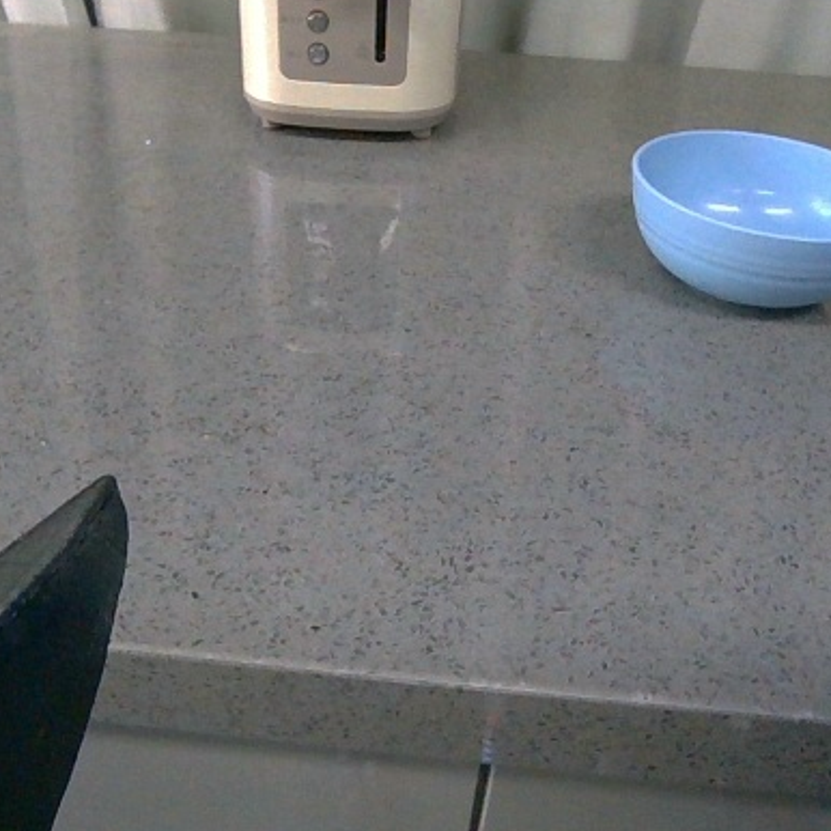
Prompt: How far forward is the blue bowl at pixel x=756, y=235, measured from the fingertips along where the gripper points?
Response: 27 cm

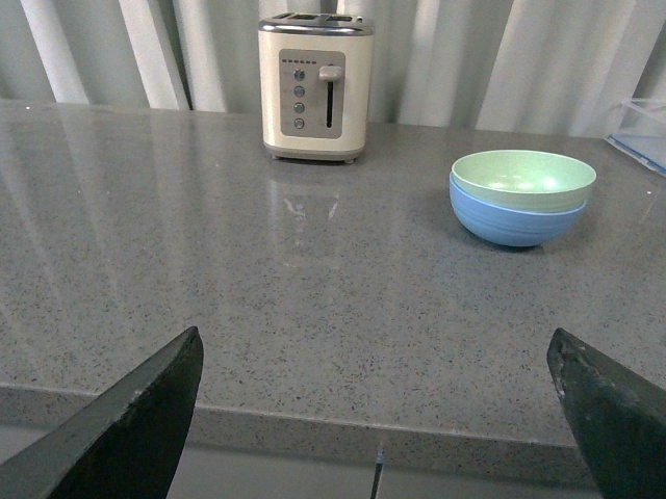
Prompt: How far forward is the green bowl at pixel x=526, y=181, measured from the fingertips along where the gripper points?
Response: 37 cm

